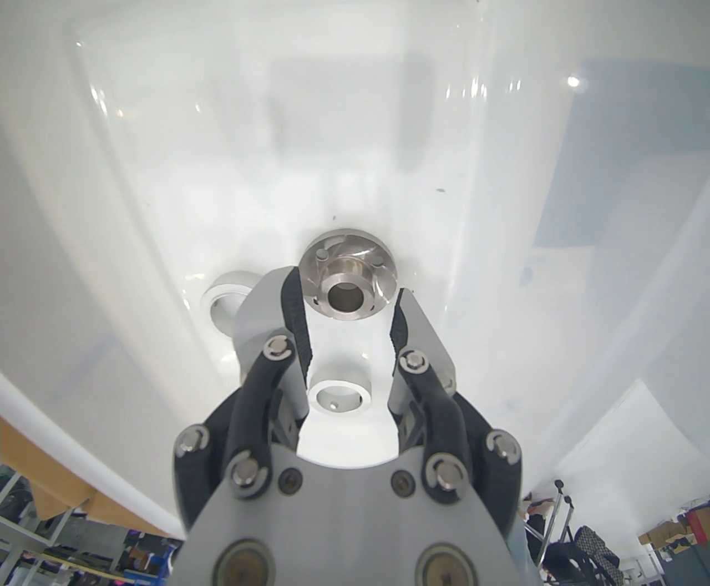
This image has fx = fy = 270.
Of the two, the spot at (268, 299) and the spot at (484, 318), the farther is the spot at (484, 318).
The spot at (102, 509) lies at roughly 35.0 centimetres from the camera.
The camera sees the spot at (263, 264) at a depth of 15.3 centimetres.
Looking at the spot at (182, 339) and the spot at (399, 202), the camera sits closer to the spot at (399, 202).
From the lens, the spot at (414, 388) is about 7.8 centimetres away.
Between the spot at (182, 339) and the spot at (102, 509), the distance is 39.8 centimetres.
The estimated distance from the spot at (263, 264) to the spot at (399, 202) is 8.2 centimetres.
